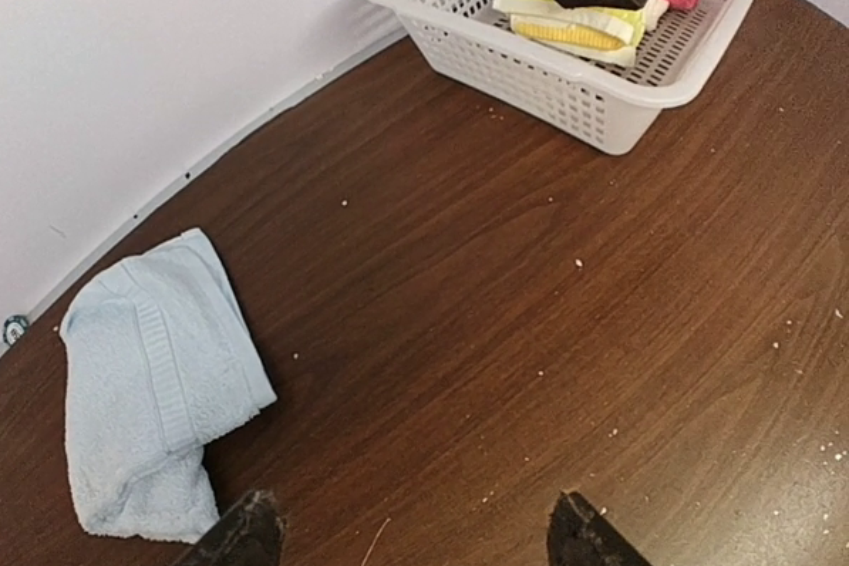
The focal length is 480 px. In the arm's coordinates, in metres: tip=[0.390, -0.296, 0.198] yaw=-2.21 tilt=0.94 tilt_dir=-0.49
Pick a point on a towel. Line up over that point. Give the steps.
Towel: at (168, 374)
Going straight down, the gripper lands at: (472, 514)
Gap right in the picture ≈ -0.195 m
Gap up in the picture ≈ 0.080 m
Picture right, in the arm's axes = (cos(yaw), sin(yaw)) = (cos(-2.21), sin(-2.21)) = (-0.597, -0.803)
Picture up, in the arm's axes = (-sin(yaw), cos(yaw)) = (0.803, -0.597)
Move = gap right × picture right + gap up × picture up = -0.195 × (-0.597, -0.803) + 0.080 × (0.803, -0.597) = (0.181, 0.109) m
Target = tip + move = (0.390, -0.296) + (0.181, 0.109) = (0.571, -0.187) m
Distance to move = √(0.181² + 0.109²) = 0.211 m
Already lined up (within 0.02 m)? 0.211 ≥ 0.02, so no
